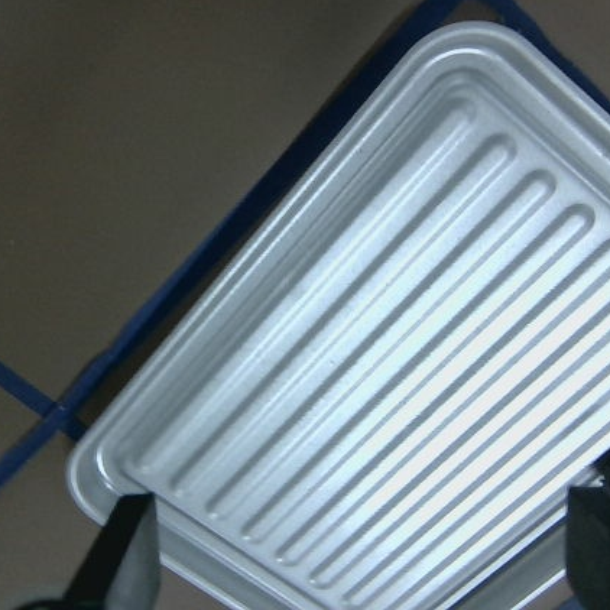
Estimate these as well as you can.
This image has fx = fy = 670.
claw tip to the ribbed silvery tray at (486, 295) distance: 0.126 m
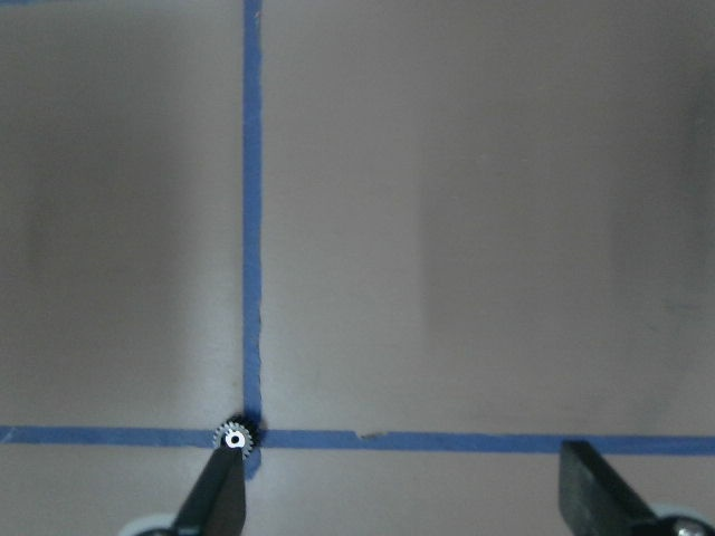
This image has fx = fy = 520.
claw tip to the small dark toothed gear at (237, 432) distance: 0.137 m
